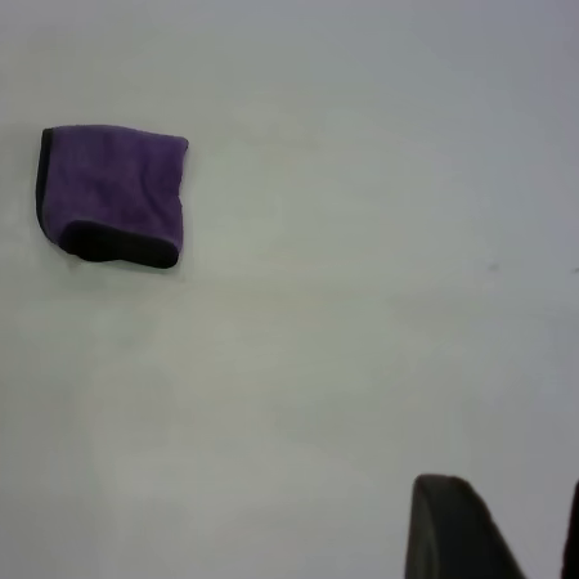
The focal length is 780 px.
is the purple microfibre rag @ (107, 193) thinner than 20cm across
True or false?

True.

